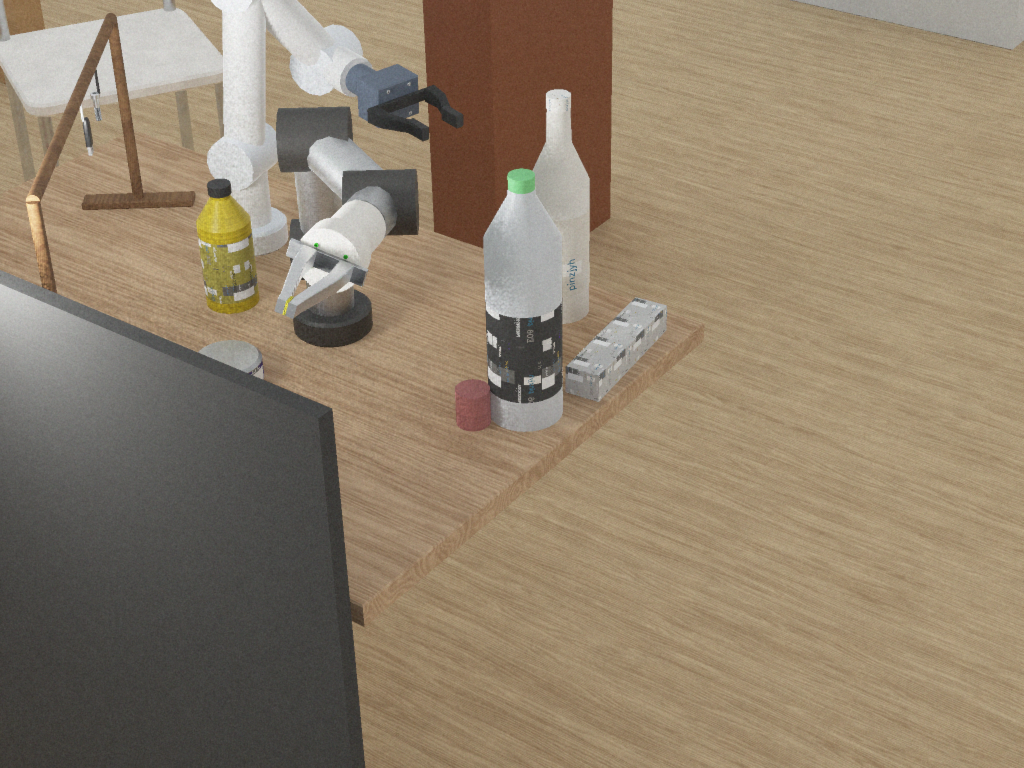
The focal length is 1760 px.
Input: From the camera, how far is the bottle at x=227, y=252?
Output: Approx. 2.25 m
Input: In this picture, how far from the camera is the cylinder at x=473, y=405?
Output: Approx. 2.04 m
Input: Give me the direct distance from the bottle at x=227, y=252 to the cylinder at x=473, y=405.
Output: Approx. 0.43 m
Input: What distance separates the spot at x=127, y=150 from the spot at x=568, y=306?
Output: Approx. 0.71 m
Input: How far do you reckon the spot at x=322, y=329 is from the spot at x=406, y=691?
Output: Approx. 0.83 m
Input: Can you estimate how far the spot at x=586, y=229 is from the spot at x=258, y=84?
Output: Approx. 0.48 m
